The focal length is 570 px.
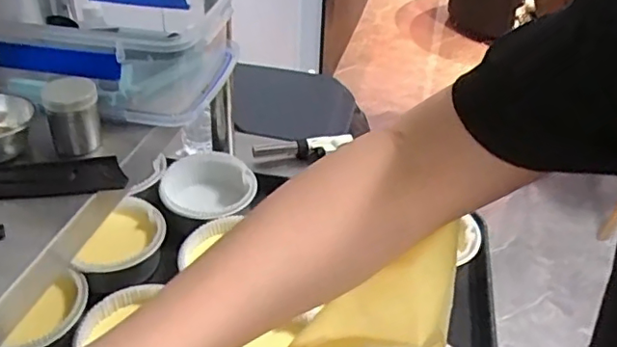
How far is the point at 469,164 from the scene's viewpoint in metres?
0.318

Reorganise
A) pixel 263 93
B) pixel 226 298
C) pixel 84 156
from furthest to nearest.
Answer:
pixel 263 93 → pixel 84 156 → pixel 226 298

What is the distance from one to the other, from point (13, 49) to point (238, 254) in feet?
1.415

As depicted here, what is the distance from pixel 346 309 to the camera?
35.2 cm

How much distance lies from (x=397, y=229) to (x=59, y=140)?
39.8 centimetres

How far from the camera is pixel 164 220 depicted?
73.5cm

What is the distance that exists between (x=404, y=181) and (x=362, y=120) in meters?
1.121

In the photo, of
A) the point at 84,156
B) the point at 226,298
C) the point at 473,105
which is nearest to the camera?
the point at 226,298

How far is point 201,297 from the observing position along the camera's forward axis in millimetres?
279

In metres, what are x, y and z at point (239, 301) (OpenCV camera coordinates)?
(-0.034, 0.062, 0.283)

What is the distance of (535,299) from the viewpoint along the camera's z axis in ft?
5.580

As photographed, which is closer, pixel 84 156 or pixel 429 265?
pixel 429 265

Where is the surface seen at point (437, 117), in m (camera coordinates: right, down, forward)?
(0.071, -0.032, 0.322)

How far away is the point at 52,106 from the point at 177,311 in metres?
0.336

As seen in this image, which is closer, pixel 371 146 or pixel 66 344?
pixel 371 146

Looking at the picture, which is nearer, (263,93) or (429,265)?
(429,265)

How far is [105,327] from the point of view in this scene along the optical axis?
638mm

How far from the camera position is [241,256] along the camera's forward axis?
292mm

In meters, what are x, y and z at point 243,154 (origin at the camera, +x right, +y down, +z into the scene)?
(-0.105, -0.031, 0.921)

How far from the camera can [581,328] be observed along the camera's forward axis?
1617 millimetres

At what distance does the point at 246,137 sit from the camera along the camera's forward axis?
3.177ft

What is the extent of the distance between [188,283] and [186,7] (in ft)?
1.811

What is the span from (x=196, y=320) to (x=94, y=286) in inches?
18.30
